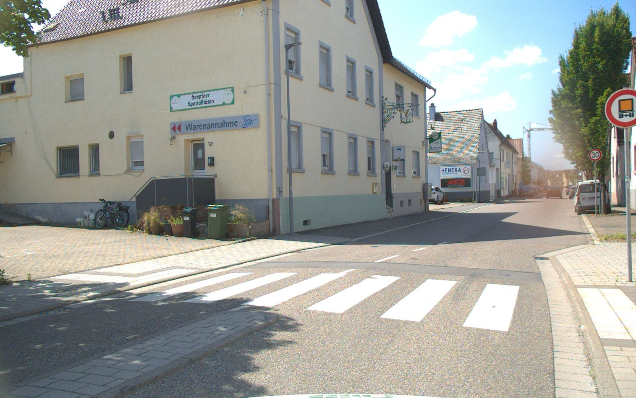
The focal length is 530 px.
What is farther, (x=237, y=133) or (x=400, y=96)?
(x=400, y=96)

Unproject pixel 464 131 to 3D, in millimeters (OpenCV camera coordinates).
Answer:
(14810, -6352, 55916)

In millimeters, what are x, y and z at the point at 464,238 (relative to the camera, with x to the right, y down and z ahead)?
(4353, 1260, 16492)

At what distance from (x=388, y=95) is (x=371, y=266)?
19.9m

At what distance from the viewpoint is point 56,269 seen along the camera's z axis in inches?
453

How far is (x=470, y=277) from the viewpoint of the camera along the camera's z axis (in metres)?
9.26

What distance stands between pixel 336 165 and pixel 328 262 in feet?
38.0

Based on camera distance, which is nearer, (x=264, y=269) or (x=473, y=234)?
(x=264, y=269)

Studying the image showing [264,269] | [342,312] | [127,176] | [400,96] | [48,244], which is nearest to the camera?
[342,312]

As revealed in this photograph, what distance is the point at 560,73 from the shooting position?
28641 millimetres

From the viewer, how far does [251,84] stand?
1889 centimetres

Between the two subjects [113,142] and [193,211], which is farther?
[113,142]

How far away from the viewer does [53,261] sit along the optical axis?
12742mm

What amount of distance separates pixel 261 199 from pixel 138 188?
584 centimetres

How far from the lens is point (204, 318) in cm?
651

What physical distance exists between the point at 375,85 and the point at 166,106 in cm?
1126

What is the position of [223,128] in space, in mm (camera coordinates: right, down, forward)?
(-3634, -2324, 19426)

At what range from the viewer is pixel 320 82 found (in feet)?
71.3

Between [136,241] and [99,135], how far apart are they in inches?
280

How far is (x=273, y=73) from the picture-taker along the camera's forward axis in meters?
18.5

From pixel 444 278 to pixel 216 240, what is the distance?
31.6 ft

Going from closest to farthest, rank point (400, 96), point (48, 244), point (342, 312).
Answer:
point (342, 312) → point (48, 244) → point (400, 96)

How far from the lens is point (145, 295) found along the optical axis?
28.1 feet
